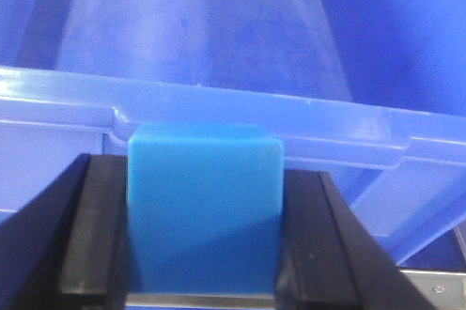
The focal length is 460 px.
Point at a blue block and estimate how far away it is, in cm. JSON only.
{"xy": [206, 185], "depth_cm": 9.7}
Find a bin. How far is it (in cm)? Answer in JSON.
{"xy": [333, 21], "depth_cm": 51.5}
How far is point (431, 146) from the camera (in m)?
0.200
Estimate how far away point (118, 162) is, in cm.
10.9
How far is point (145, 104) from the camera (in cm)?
18.1
